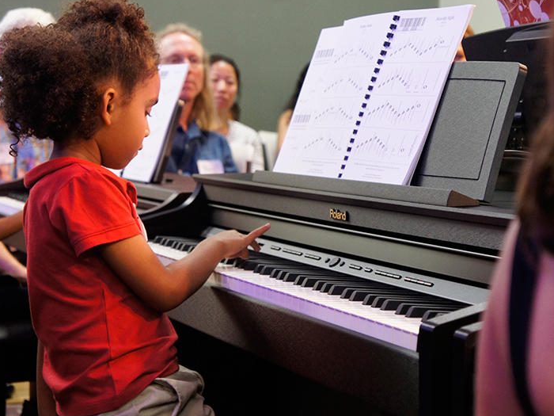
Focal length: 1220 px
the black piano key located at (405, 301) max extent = 0.09 m
